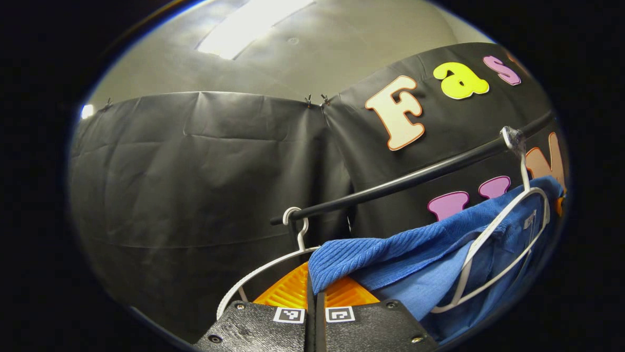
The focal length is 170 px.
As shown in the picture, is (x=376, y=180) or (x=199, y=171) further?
(x=376, y=180)

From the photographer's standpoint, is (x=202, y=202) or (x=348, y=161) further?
(x=348, y=161)

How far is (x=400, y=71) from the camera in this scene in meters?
0.473

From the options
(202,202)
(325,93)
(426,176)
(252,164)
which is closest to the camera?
(426,176)

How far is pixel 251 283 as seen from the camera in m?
0.304

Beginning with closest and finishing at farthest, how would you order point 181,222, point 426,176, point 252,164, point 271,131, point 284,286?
point 284,286 < point 426,176 < point 181,222 < point 252,164 < point 271,131

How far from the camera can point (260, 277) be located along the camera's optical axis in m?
0.322

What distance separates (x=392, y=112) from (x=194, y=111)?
0.658 metres

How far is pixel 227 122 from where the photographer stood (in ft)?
1.495

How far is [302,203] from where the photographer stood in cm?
50.1

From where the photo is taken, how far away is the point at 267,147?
1.676ft

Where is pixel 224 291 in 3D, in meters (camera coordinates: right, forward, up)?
(-0.203, 0.254, -0.293)

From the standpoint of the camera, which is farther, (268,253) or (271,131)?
(271,131)

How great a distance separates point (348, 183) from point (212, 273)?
59.9 centimetres

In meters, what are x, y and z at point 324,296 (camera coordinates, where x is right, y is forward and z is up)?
(0.007, 0.075, -0.080)

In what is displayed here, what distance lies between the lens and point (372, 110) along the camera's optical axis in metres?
0.586

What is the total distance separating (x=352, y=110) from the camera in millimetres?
676

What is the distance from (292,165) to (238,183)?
0.197m

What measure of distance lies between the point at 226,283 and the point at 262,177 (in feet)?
1.080

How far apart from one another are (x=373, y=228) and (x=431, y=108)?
53.5 centimetres

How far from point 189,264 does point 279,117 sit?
606 millimetres

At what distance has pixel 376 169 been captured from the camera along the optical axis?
58.2cm

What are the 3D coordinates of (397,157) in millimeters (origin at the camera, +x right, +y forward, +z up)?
(283, 511, 75)
